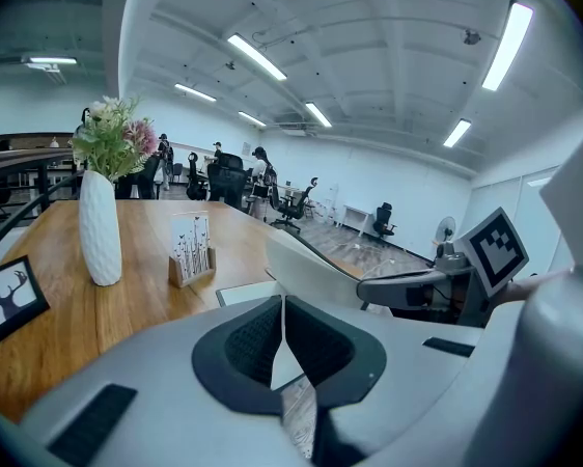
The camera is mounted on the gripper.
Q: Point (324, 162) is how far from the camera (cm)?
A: 511.1 centimetres
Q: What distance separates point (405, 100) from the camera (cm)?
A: 247.2 centimetres
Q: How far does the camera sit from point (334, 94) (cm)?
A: 314.8 centimetres
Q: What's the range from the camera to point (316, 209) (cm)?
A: 527.9 centimetres
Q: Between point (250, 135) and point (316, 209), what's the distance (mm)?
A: 4032 millimetres
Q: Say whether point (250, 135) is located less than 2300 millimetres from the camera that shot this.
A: No
